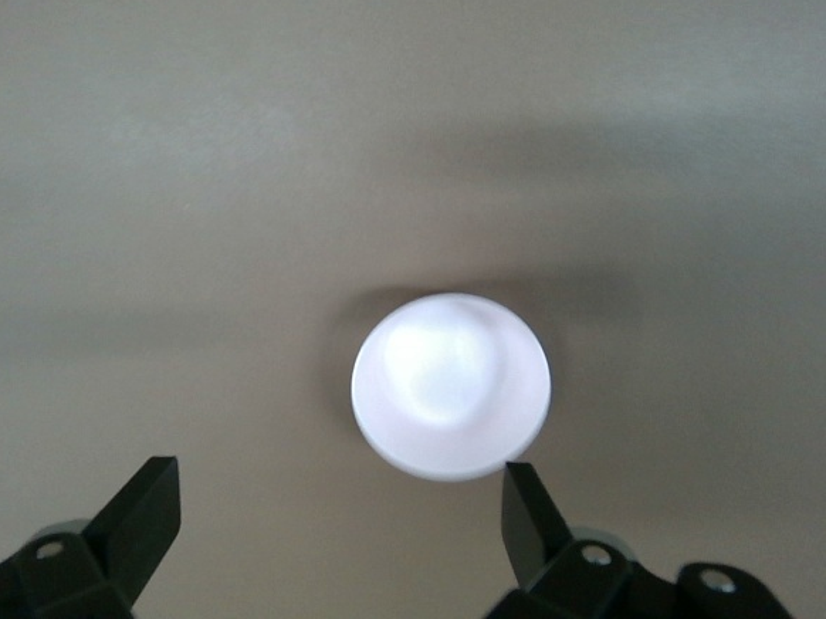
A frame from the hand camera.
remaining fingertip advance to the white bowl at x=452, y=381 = 0.207 m.
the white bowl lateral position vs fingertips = Right: 0.061 m.
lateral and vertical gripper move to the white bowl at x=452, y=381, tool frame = Right: 0.061 m, down: 0.021 m.
